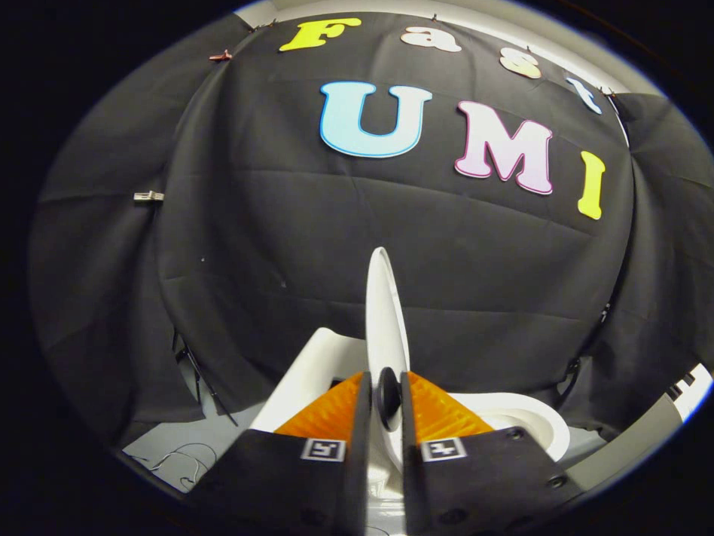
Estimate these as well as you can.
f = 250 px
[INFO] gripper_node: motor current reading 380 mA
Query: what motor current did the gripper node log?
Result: The gripper node logged a motor current of 380 mA.
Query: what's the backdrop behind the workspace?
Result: It's a dark cloth hung up with colorful letters on it.
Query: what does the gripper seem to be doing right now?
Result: It seems to be gripping a thin, rounded white piece between its two fingers.
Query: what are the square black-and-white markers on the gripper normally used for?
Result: They're normally used so a camera can track position, such as how far the fingers are open.
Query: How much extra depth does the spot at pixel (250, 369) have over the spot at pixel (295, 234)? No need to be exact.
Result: approx. 136 mm
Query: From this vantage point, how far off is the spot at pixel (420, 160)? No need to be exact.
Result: approx. 609 mm
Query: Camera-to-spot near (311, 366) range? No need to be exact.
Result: approx. 384 mm
